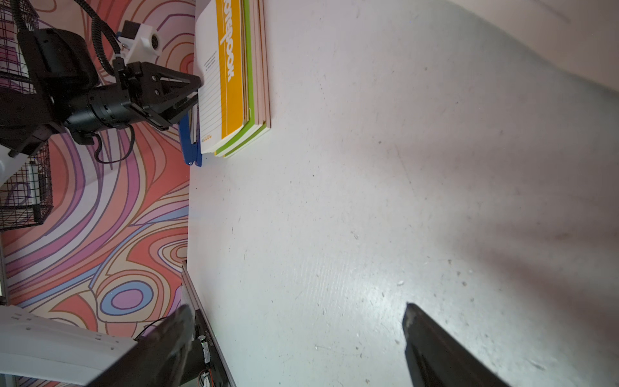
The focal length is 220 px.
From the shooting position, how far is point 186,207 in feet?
2.210

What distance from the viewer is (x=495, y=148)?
0.350ft

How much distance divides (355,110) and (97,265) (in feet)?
2.428

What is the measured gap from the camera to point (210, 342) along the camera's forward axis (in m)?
0.446

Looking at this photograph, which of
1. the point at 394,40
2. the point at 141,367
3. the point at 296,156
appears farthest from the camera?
the point at 296,156

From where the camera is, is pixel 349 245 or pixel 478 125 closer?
pixel 478 125

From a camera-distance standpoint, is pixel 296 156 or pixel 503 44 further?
pixel 296 156

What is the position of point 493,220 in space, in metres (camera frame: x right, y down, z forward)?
(0.096, 0.012, 0.107)

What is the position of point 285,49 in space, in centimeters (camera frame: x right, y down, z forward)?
(-1.7, -15.2, 24.7)

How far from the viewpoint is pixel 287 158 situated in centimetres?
24.4

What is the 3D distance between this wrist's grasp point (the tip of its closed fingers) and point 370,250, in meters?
0.084

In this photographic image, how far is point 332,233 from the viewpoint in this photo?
191mm

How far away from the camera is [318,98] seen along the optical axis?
20.5 centimetres

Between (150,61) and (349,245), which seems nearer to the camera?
(349,245)

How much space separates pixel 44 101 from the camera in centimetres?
29.3

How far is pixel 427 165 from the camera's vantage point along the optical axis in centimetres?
13.0

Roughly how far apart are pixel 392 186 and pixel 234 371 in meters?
0.396

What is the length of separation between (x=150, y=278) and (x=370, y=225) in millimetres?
732

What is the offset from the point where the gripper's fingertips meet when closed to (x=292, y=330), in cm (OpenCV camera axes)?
(-0.9, 8.7, 14.0)

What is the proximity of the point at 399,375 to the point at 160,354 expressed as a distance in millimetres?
147

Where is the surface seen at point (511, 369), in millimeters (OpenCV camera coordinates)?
(100, 77, 102)

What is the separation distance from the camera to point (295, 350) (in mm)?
232

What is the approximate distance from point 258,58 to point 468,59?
0.733ft

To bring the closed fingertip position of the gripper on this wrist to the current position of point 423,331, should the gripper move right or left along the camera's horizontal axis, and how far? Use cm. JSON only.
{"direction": "right", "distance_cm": 4.4}

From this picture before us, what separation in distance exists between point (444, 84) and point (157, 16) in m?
0.714

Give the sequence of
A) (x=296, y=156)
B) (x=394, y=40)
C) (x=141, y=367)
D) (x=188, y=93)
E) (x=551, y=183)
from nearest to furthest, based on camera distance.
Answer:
1. (x=141, y=367)
2. (x=551, y=183)
3. (x=394, y=40)
4. (x=296, y=156)
5. (x=188, y=93)

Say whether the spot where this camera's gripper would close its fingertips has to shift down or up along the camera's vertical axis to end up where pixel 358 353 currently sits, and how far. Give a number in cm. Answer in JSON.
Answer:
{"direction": "down", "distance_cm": 6.6}
